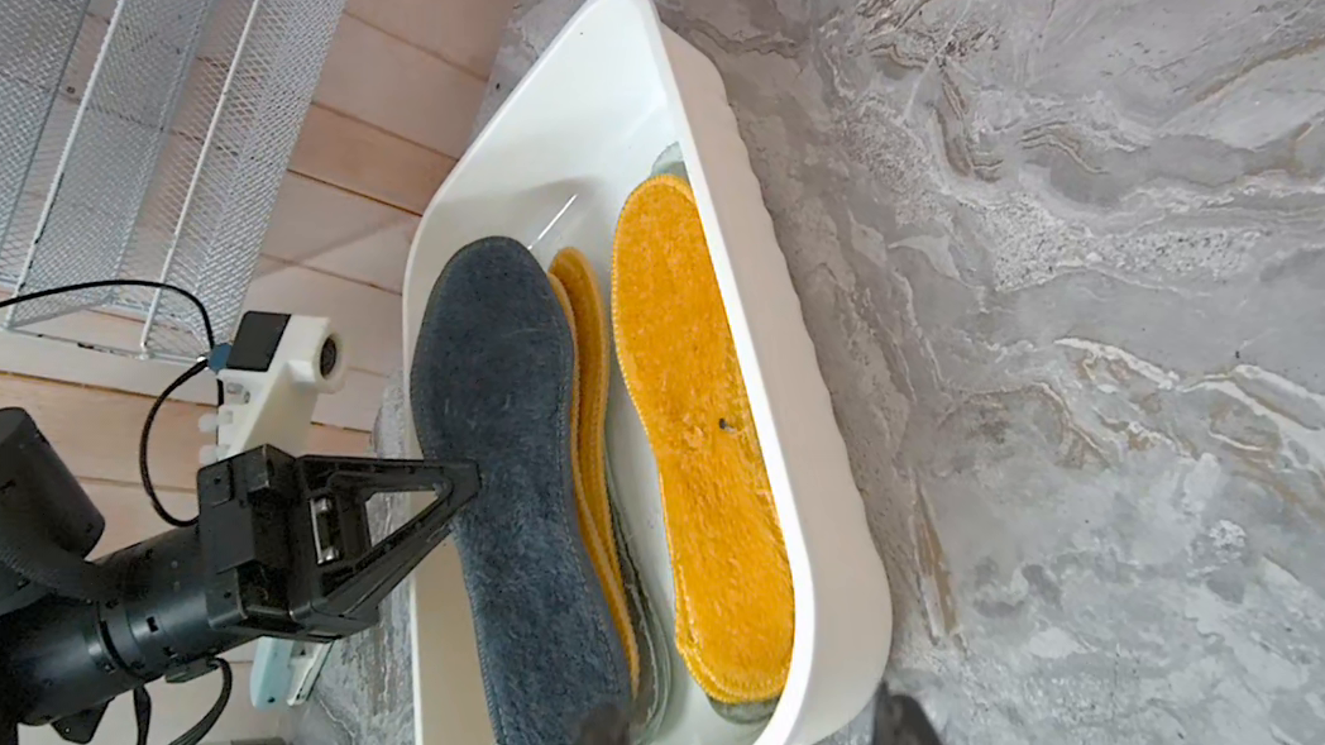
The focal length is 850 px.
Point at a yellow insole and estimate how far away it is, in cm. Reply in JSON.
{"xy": [677, 356], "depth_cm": 38.4}
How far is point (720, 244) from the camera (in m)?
0.326
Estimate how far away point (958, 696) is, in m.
0.293
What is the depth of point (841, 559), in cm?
27.9
